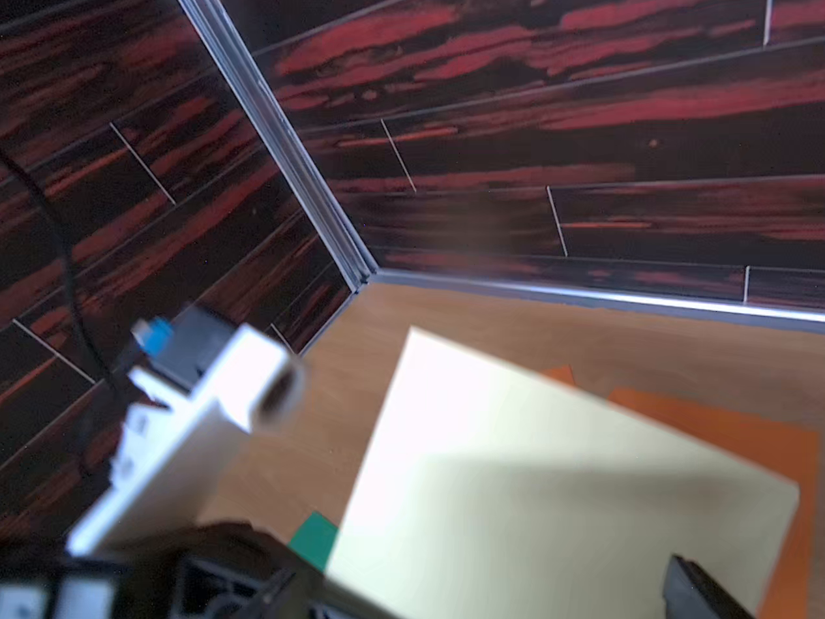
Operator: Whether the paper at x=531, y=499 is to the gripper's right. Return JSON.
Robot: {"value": true}
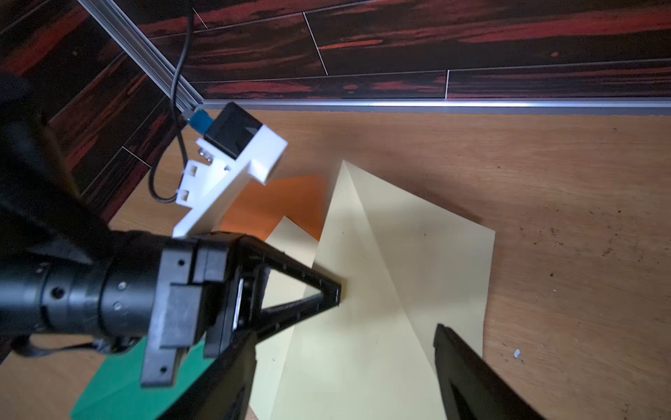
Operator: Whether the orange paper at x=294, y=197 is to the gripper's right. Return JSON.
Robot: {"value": false}
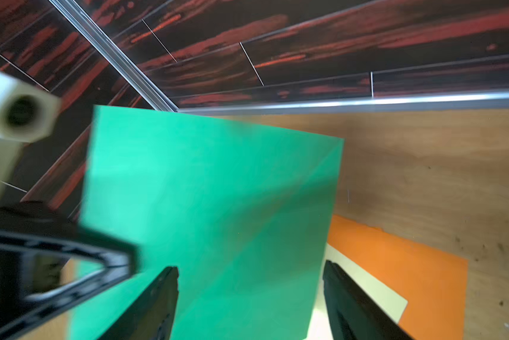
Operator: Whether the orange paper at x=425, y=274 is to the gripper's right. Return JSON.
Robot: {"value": true}
